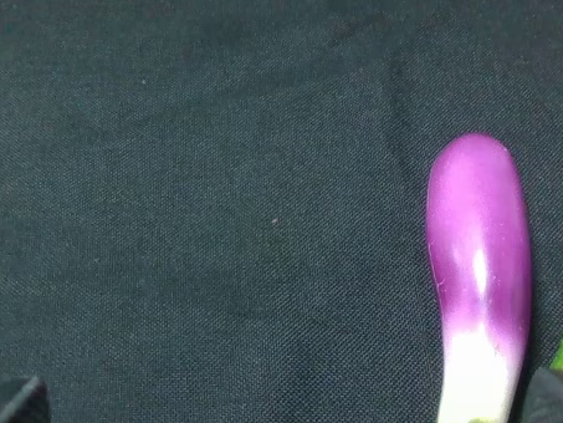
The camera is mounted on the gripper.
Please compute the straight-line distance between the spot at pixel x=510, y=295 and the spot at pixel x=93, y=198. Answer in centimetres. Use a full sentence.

The distance separating the spot at pixel x=510, y=295 and the spot at pixel x=93, y=198 is roughly 23.0 cm.

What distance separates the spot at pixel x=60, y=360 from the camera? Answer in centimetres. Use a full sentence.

Along the camera's viewing axis, the spot at pixel x=60, y=360 is 37.5 cm out.

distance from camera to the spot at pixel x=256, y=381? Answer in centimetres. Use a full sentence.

The spot at pixel x=256, y=381 lies at roughly 37.0 cm from the camera.

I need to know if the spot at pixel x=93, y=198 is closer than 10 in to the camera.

No.

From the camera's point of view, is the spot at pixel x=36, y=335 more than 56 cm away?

No.

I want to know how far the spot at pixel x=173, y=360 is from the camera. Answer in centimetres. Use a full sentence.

Looking through the camera, the spot at pixel x=173, y=360 is about 37.6 cm away.

